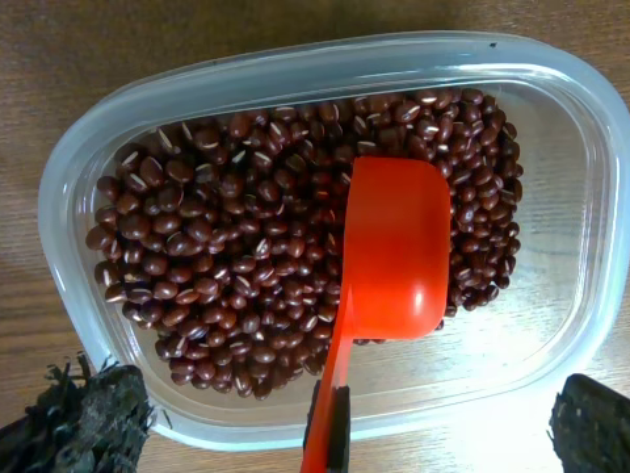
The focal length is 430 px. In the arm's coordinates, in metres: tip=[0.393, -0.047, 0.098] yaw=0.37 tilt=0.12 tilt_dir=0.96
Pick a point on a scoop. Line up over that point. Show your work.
Scoop: at (394, 287)
Spot straight below the gripper: (347, 318)
Gap right in the image ≈ 0.014 m
Gap up in the image ≈ 0.011 m
Image right, in the arm's axes = (cos(yaw), sin(yaw)) = (cos(0.37), sin(0.37)) = (0.932, 0.362)
Image up, in the arm's axes = (-sin(yaw), cos(yaw)) = (-0.362, 0.932)
Move = gap right × image right + gap up × image up = 0.014 × (0.932, 0.362) + 0.011 × (-0.362, 0.932) = (0.009, 0.015) m
Goal = tip + move = (0.393, -0.047) + (0.009, 0.015) = (0.402, -0.032) m
Distance to move = √(0.009² + 0.015²) = 0.017 m
Lined up already (within 0.02 m)? 0.017 < 0.02, so yes
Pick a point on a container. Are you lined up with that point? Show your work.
Container: at (516, 348)
Spot straight below the gripper: (347, 318)
Gap right in the image ≈ 0.096 m
Gap up in the image ≈ -0.071 m
Image right, in the arm's axes = (cos(yaw), sin(yaw)) = (cos(0.37), sin(0.37)) = (0.932, 0.362)
Image up, in the arm's axes = (-sin(yaw), cos(yaw)) = (-0.362, 0.932)
Move = gap right × image right + gap up × image up = 0.096 × (0.932, 0.362) + (-0.071) × (-0.362, 0.932) = (0.115, -0.031) m
Goal = tip + move = (0.393, -0.047) + (0.115, -0.031) = (0.508, -0.078) m
Distance to move = √(0.115² + (-0.031)²) = 0.119 m
Lined up (within 0.02 m)? 0.119 ≥ 0.02, so no
